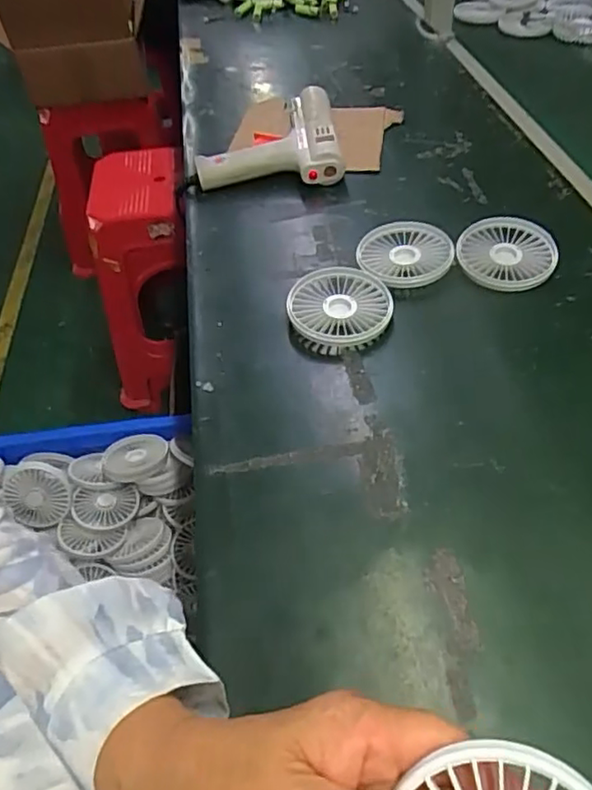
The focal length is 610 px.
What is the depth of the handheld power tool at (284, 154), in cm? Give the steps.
Edge pixels: (195, 161), (344, 162)
Real size across the line of sight ≈ 17.6 cm
Size in the image = sqrt((344 - 195)^2 + (162 - 161)^2) = 149 px
Depth = focal length * real size / size in the image = 610 * 17.6 / 149 = 72.1 cm
